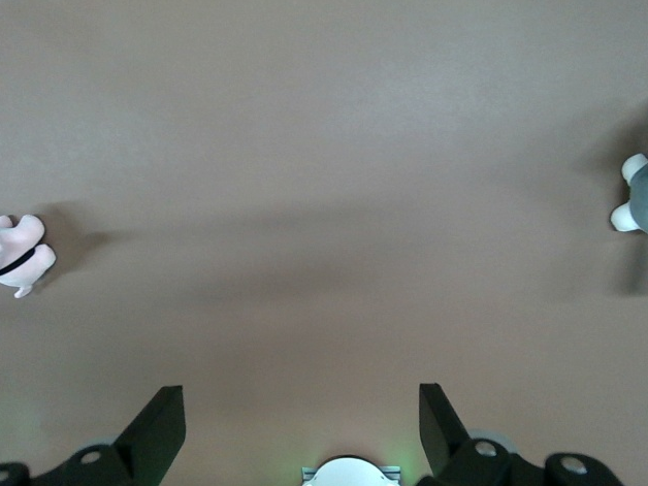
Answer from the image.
Calculate the distance from the point at x=475, y=323 to the point at x=567, y=291. Answer in inches. Tell me briefly. The 3D distance between the point at x=475, y=323 and the point at x=567, y=291 comes to 5.9 in.
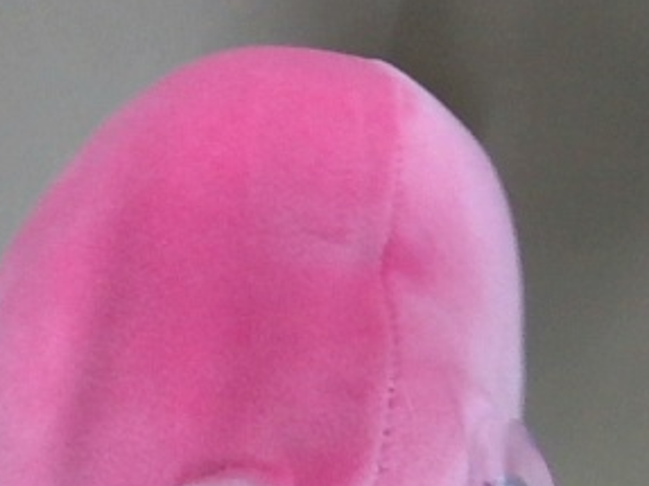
Calculate the distance from the point at x=647, y=53 to the point at x=512, y=405. Answer in inches. Tell me briefly. The 3D distance between the point at x=647, y=53 and the point at x=512, y=405 comes to 13.4 in.
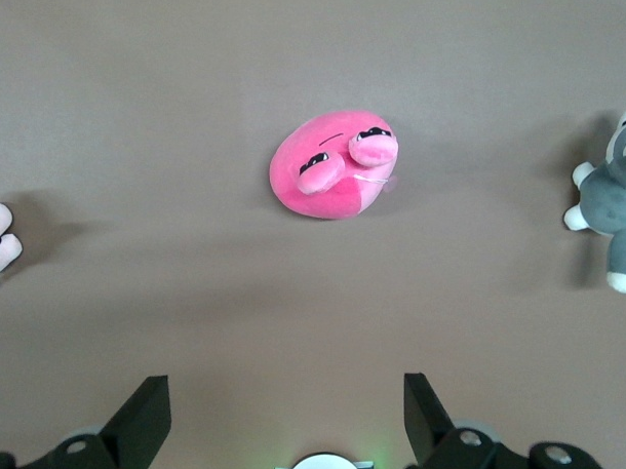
Calculate the distance from the point at x=443, y=404 to the point at x=592, y=278. Answer in inches. Tell me briefly. The 3D distance between the point at x=443, y=404 and the point at x=592, y=278 comes to 13.5 in.
